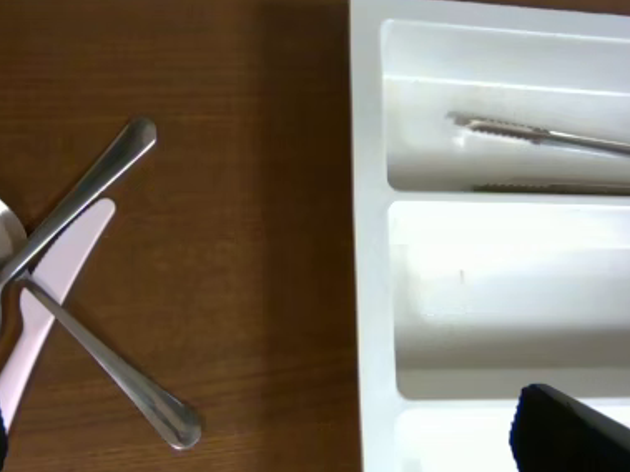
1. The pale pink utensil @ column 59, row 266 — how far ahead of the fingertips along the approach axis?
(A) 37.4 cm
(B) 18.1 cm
(B) 18.1 cm
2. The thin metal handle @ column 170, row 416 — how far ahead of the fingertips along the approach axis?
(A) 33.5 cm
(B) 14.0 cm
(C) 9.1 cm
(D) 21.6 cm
(B) 14.0 cm
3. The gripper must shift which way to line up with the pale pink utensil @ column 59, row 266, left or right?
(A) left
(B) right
(A) left
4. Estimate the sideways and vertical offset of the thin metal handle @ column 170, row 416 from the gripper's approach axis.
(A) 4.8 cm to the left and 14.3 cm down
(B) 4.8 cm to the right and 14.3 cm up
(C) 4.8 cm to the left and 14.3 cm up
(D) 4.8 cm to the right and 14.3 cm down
(A) 4.8 cm to the left and 14.3 cm down
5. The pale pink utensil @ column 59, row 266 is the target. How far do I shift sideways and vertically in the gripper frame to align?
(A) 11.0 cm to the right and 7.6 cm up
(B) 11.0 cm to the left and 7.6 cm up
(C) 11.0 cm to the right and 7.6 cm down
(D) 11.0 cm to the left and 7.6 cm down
(D) 11.0 cm to the left and 7.6 cm down
